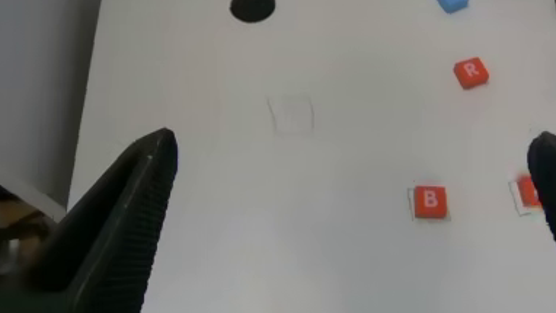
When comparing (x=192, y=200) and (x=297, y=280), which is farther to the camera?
(x=192, y=200)

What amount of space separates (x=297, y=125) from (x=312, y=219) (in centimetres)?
11.1

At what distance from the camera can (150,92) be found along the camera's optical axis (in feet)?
1.862

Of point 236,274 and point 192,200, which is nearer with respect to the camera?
point 236,274

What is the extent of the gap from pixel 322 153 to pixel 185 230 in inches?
6.51

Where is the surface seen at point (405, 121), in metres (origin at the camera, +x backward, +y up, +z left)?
(-0.523, 0.039, -0.144)

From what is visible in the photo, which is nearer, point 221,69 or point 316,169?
point 316,169

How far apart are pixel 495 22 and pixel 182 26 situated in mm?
395

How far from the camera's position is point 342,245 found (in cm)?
46.7

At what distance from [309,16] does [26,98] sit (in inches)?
13.31

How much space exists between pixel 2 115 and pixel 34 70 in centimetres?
8.1

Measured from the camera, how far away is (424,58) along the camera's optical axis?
557mm

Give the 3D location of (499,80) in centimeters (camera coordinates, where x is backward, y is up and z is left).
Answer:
(-53.7, 8.9, -26.2)

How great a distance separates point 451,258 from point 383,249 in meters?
0.068

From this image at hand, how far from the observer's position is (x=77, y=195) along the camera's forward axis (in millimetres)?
515

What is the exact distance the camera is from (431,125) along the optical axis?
1.697ft

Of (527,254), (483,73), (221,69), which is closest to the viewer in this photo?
(527,254)

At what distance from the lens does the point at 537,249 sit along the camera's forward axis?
0.448m

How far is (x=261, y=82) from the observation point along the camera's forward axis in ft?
1.841

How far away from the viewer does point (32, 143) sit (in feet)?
1.733

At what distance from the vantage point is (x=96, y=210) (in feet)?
0.317

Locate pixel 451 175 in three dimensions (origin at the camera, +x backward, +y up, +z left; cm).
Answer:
(-49.0, -2.0, -18.6)

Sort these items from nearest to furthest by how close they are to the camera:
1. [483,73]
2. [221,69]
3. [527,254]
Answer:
[527,254], [483,73], [221,69]
